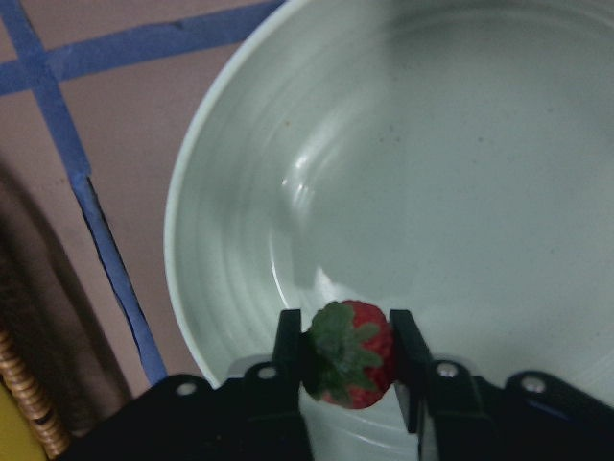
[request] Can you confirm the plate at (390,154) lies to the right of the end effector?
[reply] yes
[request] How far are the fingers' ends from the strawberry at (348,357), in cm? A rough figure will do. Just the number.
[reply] 3
